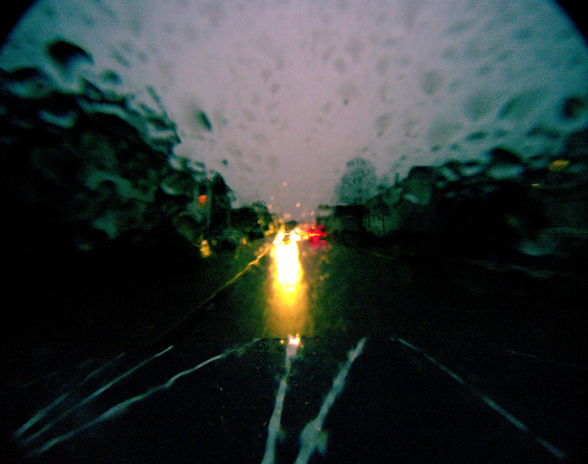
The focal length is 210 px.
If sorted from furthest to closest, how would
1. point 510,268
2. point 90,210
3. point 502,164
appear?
1. point 502,164
2. point 90,210
3. point 510,268

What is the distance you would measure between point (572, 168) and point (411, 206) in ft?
46.3

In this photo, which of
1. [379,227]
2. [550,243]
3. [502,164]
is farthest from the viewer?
[379,227]

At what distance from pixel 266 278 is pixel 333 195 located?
1874 centimetres

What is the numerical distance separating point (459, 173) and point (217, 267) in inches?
1061

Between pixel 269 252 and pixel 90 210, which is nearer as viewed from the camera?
pixel 90 210

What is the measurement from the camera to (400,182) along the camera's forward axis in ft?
102

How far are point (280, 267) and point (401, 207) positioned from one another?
23.9 meters

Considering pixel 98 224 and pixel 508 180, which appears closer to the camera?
pixel 98 224

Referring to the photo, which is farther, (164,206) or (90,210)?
(164,206)

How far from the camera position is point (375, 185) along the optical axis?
23136 mm

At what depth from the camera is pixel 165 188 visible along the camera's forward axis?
15228mm

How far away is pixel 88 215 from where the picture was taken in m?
9.11

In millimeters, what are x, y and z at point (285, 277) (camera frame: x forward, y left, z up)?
(7570, 359, -1575)

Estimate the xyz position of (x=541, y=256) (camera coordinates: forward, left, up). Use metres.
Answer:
(9.82, -11.72, -1.04)

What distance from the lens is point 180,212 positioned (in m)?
15.6

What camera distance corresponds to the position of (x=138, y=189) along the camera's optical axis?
38.8 feet

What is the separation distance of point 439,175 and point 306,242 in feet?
56.3

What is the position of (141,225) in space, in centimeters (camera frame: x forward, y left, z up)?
(1223, 908, 52)

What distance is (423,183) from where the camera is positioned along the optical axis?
23.1m

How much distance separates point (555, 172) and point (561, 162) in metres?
0.56

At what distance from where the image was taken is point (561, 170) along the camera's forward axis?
11.5 meters

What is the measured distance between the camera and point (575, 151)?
10.9m
